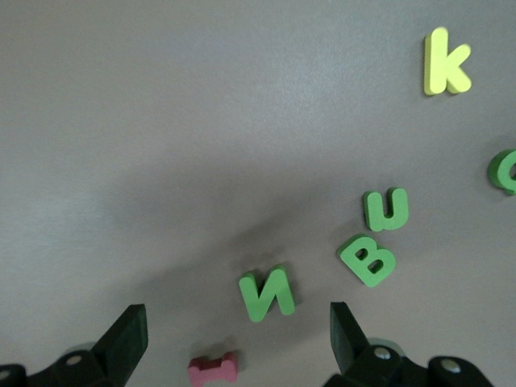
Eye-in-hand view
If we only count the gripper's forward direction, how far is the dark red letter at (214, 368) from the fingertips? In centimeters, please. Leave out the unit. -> 3.4
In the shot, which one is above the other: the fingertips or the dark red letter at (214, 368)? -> the fingertips
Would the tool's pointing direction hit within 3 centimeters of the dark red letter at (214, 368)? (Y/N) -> N
